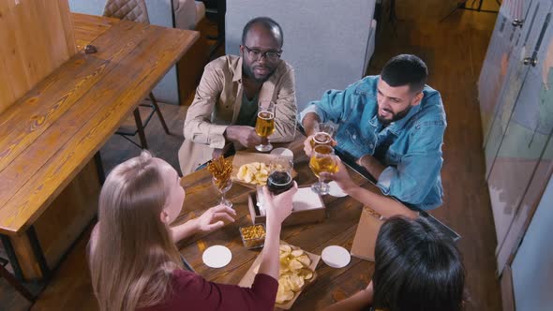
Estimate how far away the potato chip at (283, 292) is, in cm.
147.9
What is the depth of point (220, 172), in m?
1.768
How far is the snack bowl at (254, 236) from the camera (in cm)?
166.7
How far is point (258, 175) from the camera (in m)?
1.906
